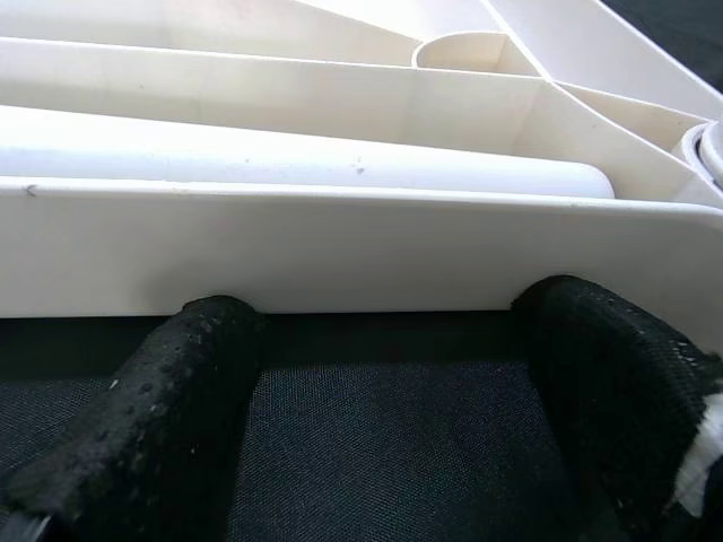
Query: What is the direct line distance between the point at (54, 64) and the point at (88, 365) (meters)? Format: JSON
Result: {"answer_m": 0.073}
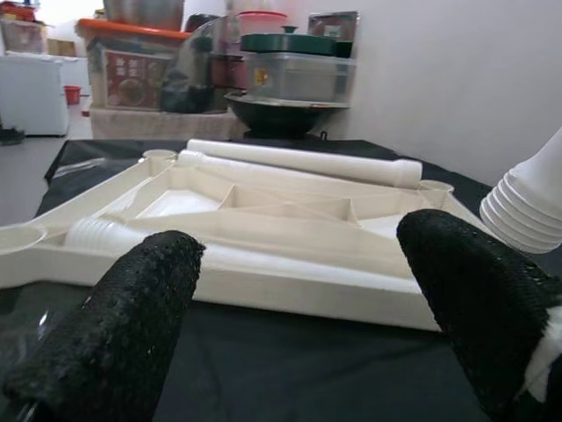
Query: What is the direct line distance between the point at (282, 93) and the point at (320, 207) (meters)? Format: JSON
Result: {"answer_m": 0.669}
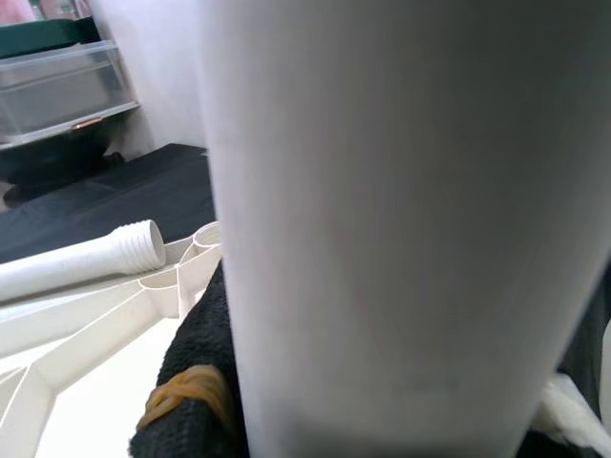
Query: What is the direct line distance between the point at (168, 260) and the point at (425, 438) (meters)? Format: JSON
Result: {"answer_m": 0.363}
